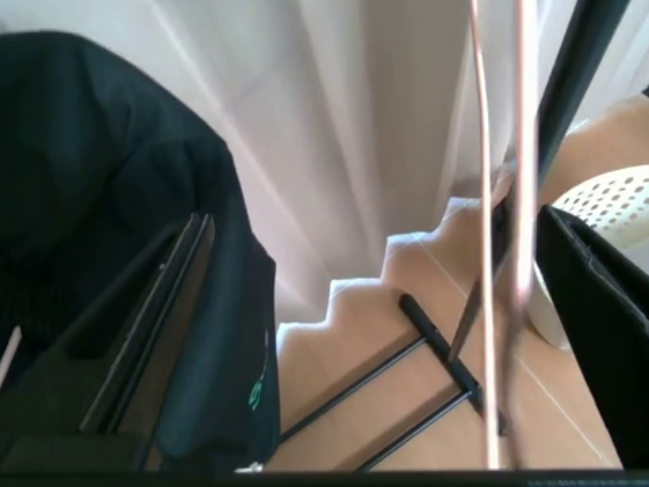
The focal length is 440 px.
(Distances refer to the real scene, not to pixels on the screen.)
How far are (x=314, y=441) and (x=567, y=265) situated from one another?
107.3 cm

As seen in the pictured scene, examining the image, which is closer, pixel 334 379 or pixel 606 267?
pixel 606 267

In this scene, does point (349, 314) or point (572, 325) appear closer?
point (572, 325)

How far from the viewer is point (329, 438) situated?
107.9cm

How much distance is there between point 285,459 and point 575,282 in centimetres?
109.8

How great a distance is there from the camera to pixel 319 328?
1.212m

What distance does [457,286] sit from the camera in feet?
3.907

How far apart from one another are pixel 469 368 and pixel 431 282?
9.89 inches

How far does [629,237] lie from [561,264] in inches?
42.43

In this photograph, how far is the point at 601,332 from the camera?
0.396ft

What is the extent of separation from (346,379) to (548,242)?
1052 mm

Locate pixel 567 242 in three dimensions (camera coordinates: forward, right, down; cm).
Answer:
(12.9, 7.3, 0.0)

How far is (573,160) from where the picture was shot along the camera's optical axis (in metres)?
1.178

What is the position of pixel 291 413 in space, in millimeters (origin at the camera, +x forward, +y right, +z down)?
(1128, -82, 431)

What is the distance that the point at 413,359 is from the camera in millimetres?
1123

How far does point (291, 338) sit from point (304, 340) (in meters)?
0.039

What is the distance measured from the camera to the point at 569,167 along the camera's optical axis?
3.850ft

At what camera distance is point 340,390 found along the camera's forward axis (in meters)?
1.124

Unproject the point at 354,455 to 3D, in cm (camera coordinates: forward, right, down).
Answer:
(104.8, 7.4, 50.4)

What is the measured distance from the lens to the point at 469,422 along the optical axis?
40.37 inches
